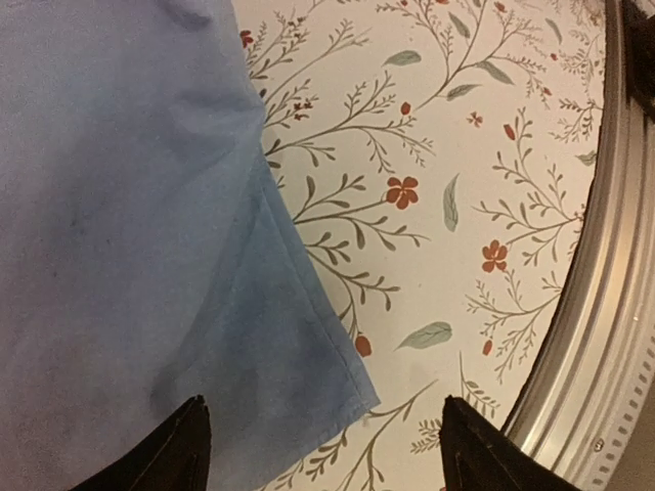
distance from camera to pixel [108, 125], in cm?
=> Roughly 15.2 centimeters from the viewpoint.
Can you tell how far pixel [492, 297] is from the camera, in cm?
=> Depth: 17.1 centimeters.
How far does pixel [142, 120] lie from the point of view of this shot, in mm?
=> Roughly 155 millimeters from the viewpoint.
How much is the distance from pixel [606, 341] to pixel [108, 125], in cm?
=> ~33.4 centimeters
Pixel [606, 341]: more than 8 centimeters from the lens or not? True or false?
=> True
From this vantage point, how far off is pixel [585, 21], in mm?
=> It's about 226 millimeters away.
